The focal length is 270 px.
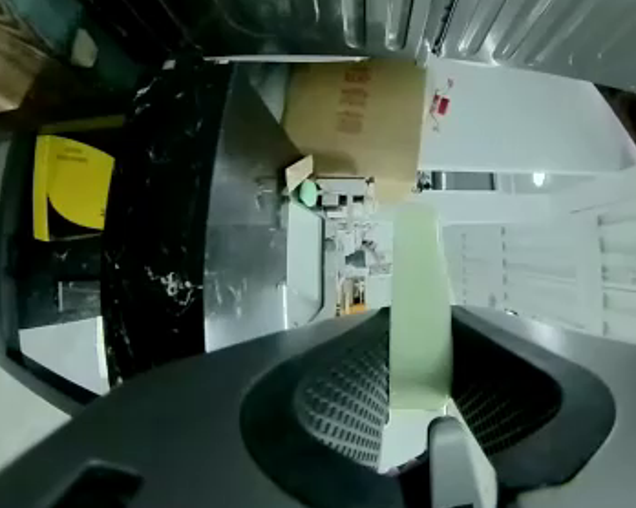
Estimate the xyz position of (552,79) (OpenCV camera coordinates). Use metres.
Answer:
(1.442, -1.077, 1.072)

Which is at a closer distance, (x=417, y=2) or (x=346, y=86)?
(x=417, y=2)

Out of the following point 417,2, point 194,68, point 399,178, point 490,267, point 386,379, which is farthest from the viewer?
point 490,267

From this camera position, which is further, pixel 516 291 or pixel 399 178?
pixel 516 291

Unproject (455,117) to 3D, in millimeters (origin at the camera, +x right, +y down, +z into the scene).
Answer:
(736, -747, 1260)

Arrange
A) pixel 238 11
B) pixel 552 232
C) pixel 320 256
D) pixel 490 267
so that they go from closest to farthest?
pixel 238 11 < pixel 320 256 < pixel 552 232 < pixel 490 267

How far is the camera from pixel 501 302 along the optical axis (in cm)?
370.1

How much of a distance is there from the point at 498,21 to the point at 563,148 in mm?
1372

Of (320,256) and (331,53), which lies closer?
(331,53)

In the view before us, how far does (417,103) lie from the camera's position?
0.744 m

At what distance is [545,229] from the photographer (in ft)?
7.958

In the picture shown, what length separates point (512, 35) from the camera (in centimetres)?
36.5

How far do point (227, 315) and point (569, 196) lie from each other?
8.443ft

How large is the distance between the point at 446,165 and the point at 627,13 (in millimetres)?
1150

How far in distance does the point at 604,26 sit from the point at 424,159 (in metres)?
1.104

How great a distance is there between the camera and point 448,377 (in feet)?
0.296

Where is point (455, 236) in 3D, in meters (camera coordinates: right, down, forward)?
(2.696, -0.257, 5.053)

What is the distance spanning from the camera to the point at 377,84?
76.8 cm

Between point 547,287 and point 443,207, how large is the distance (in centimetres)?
172.2

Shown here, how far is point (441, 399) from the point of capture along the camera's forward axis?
92 millimetres

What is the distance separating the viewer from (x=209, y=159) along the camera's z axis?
30.2 cm

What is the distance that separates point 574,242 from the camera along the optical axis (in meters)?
1.749

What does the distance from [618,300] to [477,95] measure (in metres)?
2.042
